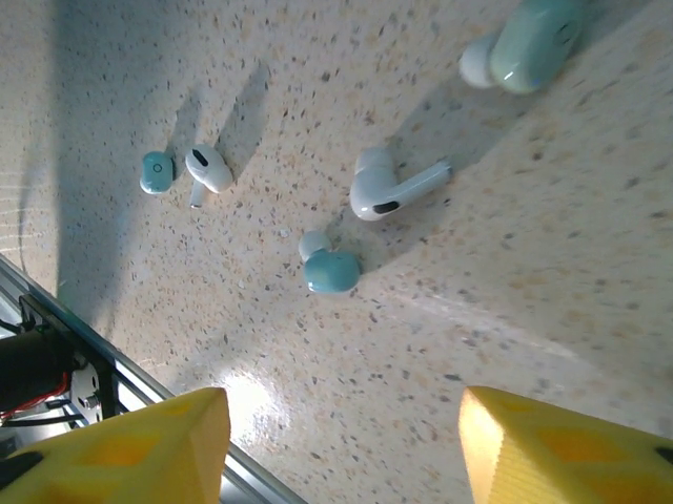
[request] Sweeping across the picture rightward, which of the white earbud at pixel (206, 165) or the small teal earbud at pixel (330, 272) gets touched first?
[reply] The white earbud.
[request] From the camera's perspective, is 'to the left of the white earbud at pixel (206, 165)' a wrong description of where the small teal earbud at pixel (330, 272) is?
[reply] Yes.
